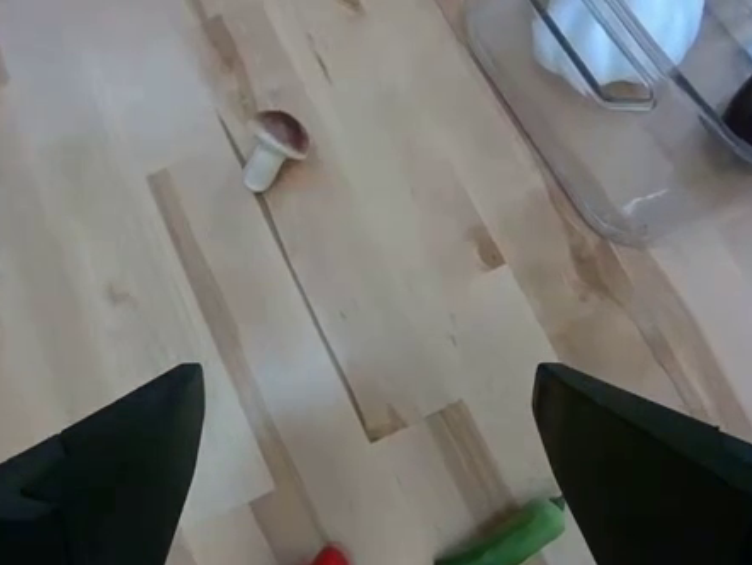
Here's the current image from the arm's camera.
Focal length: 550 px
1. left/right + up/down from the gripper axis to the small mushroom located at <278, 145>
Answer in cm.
Left 3.4 cm, then up 3.5 cm.
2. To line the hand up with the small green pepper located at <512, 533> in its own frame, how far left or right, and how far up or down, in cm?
Right 5.9 cm, then down 10.2 cm.
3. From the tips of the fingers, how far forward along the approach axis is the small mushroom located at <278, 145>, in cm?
About 14.8 cm.
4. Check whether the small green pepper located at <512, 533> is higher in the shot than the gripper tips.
No.
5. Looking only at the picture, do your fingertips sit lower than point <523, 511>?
No.
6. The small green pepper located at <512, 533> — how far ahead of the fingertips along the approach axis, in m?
About 0.071 m.
